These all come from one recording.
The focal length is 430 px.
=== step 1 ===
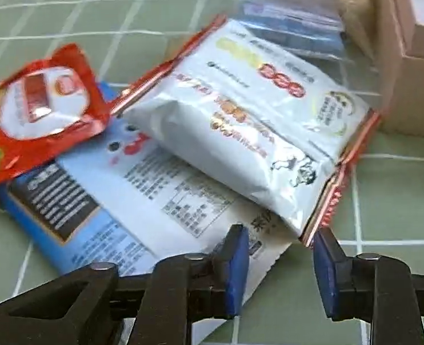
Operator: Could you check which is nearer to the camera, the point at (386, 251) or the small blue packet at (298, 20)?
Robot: The point at (386, 251) is closer to the camera.
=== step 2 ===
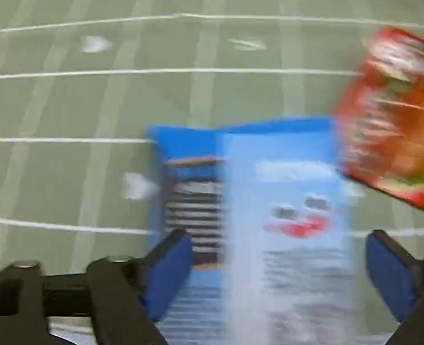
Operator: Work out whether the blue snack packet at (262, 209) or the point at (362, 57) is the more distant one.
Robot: The point at (362, 57) is deeper.
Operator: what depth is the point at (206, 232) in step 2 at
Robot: The depth is 19.2 cm.
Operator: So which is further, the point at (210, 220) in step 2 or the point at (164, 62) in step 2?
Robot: My answer is the point at (164, 62) in step 2.
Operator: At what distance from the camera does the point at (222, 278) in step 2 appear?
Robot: I'd say 18.1 cm.
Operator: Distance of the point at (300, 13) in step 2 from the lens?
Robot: Estimated at 26.0 cm.
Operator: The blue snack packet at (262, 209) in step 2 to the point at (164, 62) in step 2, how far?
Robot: Just about 11.0 cm.
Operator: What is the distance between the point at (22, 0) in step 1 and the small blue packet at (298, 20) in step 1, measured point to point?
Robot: 25.3 cm
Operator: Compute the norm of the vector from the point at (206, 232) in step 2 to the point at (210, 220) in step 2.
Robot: Estimated: 0.6 cm.
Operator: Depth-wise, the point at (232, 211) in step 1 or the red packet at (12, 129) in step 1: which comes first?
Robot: The point at (232, 211) in step 1, it seems.
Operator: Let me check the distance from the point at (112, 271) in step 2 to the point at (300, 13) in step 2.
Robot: That's roughly 22.2 cm.
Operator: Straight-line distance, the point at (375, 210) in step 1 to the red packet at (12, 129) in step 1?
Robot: ~18.8 cm
